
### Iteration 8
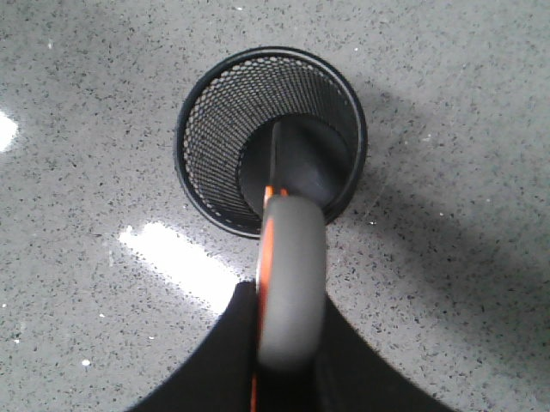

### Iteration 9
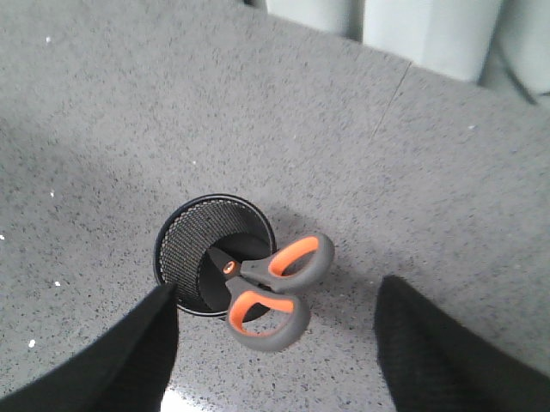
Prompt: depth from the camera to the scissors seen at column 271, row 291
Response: 0.251 m

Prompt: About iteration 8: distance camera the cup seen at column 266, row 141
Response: 0.279 m

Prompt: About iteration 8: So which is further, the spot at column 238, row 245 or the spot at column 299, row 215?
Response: the spot at column 238, row 245

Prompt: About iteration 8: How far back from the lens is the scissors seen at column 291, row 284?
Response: 0.072 m

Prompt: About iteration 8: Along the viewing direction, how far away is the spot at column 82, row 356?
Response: 0.294 m

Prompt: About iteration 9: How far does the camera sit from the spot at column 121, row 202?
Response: 0.427 m

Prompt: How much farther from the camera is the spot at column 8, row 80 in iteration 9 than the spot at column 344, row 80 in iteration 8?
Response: 0.311 m

